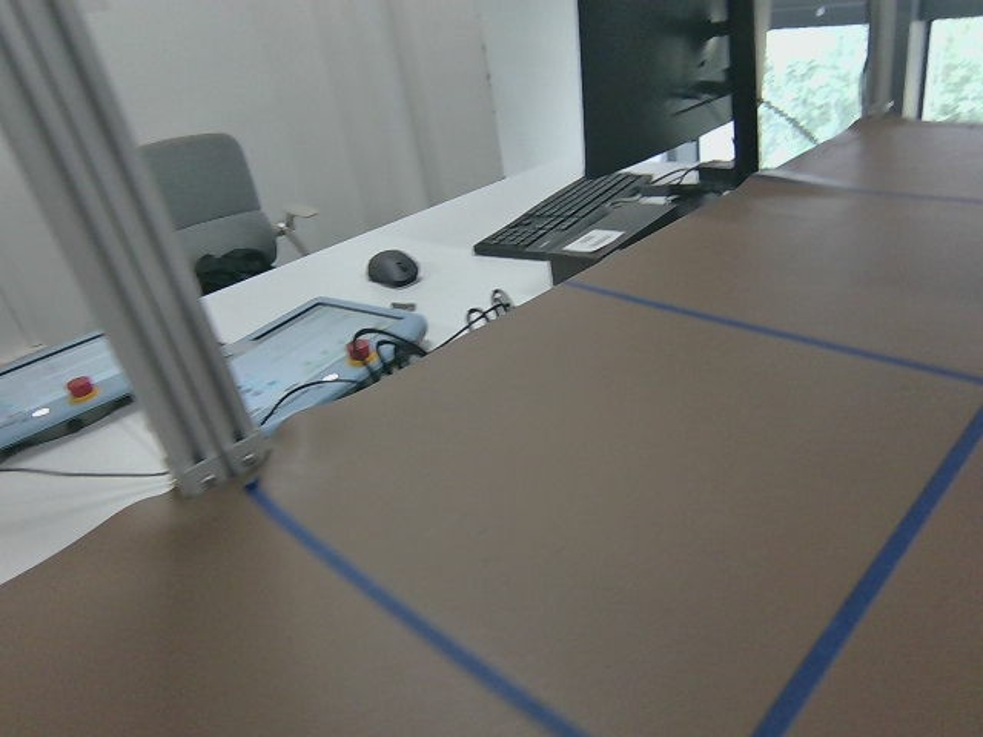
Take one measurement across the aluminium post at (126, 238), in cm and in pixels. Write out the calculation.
Physical span ~ 6.2 cm
Edge pixels: (68, 264), (169, 220)
Span in pixels = sqrt((169 - 68)**2 + (264 - 220)**2) = 110 px
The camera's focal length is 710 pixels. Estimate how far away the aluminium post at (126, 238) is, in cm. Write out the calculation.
Depth = focal length * physical span / span in pixels = 710 * 6.2 / 110 = 40.0 cm
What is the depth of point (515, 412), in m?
0.500
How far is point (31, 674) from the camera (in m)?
0.378
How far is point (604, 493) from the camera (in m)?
0.413
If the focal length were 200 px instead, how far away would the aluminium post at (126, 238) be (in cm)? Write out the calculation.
Depth = focal length * physical span / span in pixels = 200 * 6.2 / 110 = 11.3 cm
